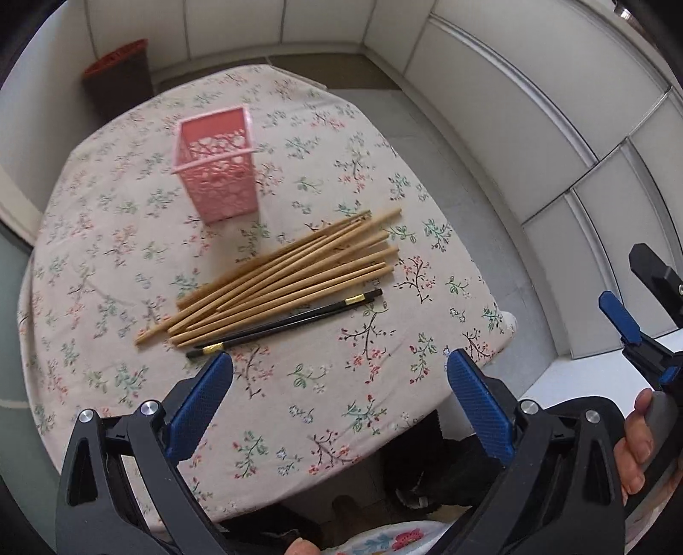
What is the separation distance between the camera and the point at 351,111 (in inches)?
14.96

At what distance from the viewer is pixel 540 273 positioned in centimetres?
61.3

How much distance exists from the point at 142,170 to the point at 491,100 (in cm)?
84.1

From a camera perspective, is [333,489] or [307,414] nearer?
[307,414]

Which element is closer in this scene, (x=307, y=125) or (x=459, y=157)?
(x=307, y=125)

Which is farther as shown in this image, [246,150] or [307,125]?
[307,125]

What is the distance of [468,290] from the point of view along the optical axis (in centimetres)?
30.1

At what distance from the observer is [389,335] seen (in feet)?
0.865

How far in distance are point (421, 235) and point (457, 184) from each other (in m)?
0.562

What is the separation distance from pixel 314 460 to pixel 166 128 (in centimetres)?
49.5

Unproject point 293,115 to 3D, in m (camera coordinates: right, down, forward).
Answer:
(-0.076, -0.259, 0.353)

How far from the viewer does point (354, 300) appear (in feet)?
0.865

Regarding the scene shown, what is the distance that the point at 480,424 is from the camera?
77 millimetres

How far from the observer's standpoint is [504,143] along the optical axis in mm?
565

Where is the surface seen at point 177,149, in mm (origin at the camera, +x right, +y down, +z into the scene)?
(-146, -116, 180)

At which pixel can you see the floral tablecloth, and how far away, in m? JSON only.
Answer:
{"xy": [342, 397], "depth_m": 0.234}

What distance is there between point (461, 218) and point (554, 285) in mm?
340

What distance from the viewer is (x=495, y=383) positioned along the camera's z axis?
0.080 m
